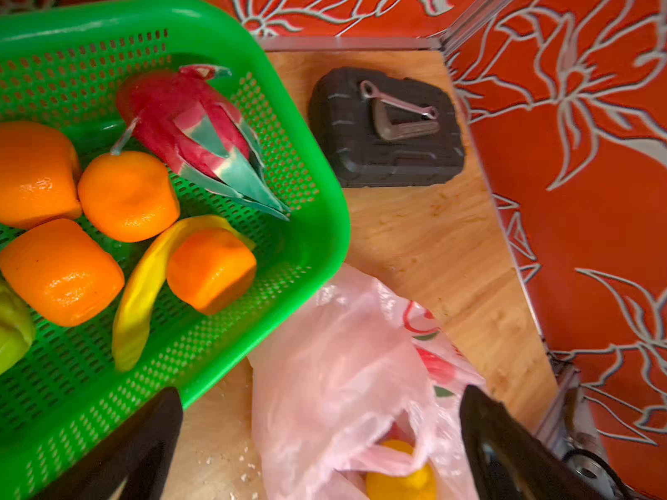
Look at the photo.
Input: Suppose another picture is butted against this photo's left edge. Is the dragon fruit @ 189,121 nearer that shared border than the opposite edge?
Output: yes
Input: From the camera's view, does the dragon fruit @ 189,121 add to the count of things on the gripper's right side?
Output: no
